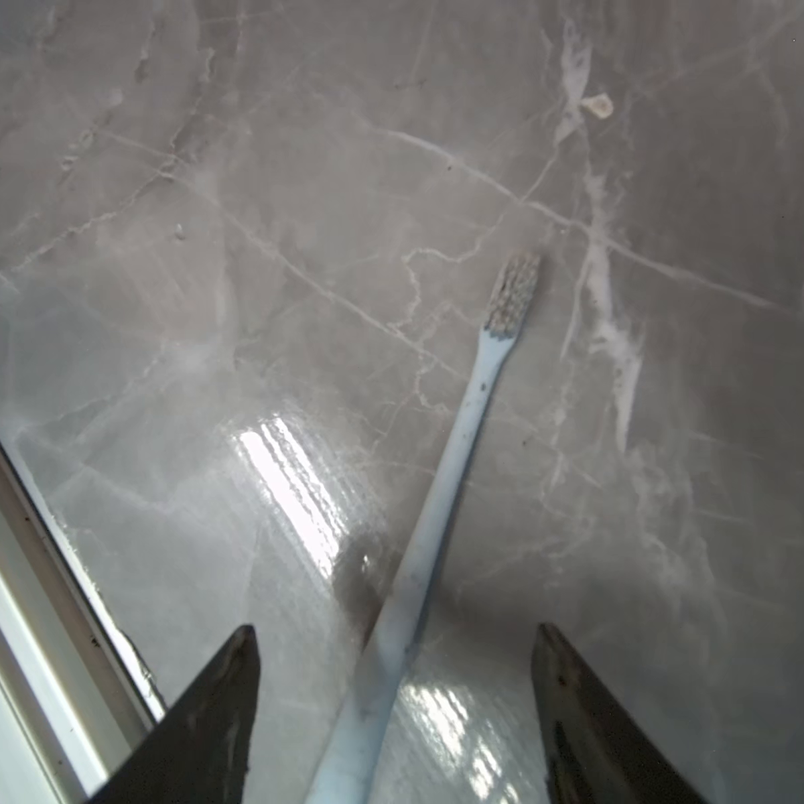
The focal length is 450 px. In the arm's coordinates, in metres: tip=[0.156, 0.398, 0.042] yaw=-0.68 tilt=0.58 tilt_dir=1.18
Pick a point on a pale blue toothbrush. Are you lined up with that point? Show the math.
Pale blue toothbrush: at (345, 772)
Spot straight below the gripper: (417, 602)
Offset right in the image ≈ -0.019 m
Offset up in the image ≈ -0.043 m
Image right, in the arm's axes = (cos(yaw), sin(yaw)) = (cos(-0.68), sin(-0.68)) = (0.778, -0.629)
Image up, in the arm's axes = (-sin(yaw), cos(yaw)) = (0.629, 0.778)
Move = offset right · image right + offset up · image up = -0.019 · (0.778, -0.629) + (-0.043) · (0.629, 0.778) = (-0.042, -0.022) m
Goal = tip + move = (0.156, 0.398) + (-0.042, -0.022) = (0.114, 0.376) m
Distance to move = √((-0.042)² + (-0.022)²) = 0.047 m
Lined up (within 0.02 m)? 0.047 ≥ 0.02, so no
